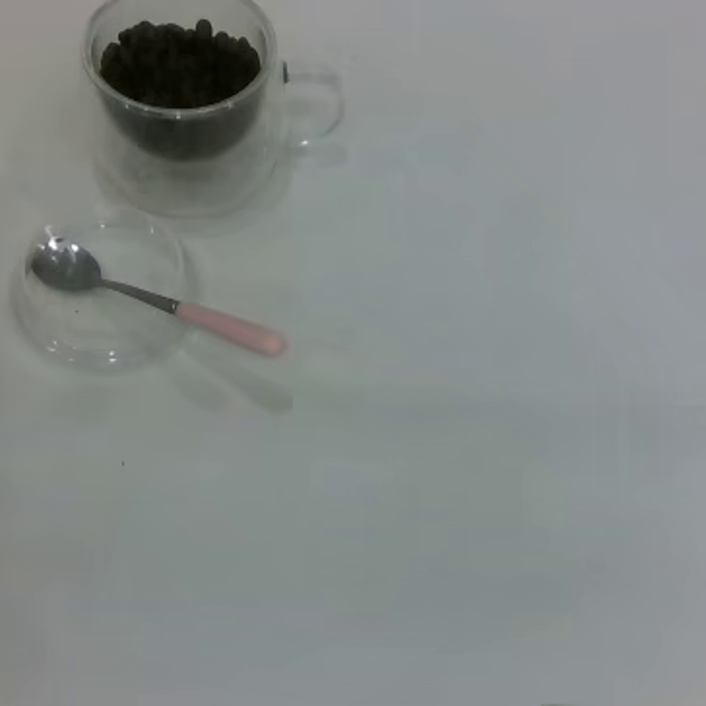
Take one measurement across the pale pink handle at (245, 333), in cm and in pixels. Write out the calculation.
True size ≈ 5.5 cm
Edges: (176, 308), (286, 348)
Apparent size = √((286 - 176)² + (348 - 308)²) = 117 px
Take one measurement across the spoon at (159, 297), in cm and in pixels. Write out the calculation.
True size ≈ 12.8 cm
Edges: (32, 255), (285, 339)
Apparent size = √((285 - 32)² + (339 - 255)²) = 267 px
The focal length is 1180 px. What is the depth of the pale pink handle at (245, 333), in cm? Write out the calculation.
Distance from the camera = focal length × true size / apparent size = 1180 × 5.5 / 117 = 55.5 cm
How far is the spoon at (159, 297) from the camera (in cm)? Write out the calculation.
Distance from the camera = focal length × true size / apparent size = 1180 × 12.8 / 267 = 56.6 cm
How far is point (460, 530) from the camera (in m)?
0.506
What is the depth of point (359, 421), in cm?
52.9
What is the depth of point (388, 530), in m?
0.504
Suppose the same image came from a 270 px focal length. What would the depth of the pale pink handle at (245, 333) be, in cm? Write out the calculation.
Distance from the camera = focal length × true size / apparent size = 270 × 5.5 / 117 = 12.7 cm
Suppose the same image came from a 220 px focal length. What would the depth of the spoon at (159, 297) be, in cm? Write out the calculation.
Distance from the camera = focal length × true size / apparent size = 220 × 12.8 / 267 = 10.5 cm
